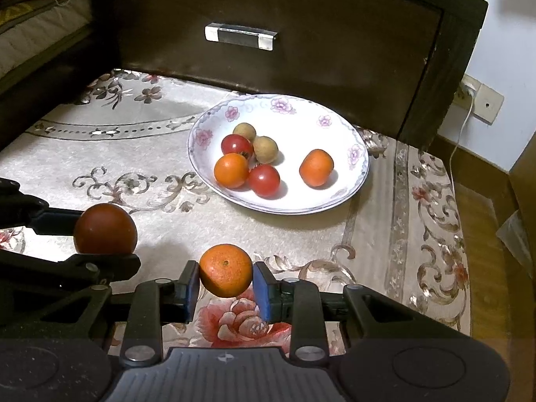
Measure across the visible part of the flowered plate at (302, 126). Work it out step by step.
Real span ≈ 17.5 cm
Edges: (187, 142), (368, 166)
Apparent span = √((368 − 187)² + (166 − 142)²) = 183 px
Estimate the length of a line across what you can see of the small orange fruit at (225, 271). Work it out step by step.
Real span ≈ 2.6 cm
Edges: (225, 244), (225, 297)
Apparent span = 297 − 244 = 53 px
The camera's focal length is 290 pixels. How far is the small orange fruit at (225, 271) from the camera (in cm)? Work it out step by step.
Depth = focal length × real span / apparent span = 290 × 2.6 / 53 = 14.2 cm
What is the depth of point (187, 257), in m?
0.231
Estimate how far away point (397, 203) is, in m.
0.264
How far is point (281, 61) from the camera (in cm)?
32.7
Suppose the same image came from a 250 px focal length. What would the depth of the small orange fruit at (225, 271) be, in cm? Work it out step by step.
Depth = focal length × real span / apparent span = 250 × 2.6 / 53 = 12.3 cm
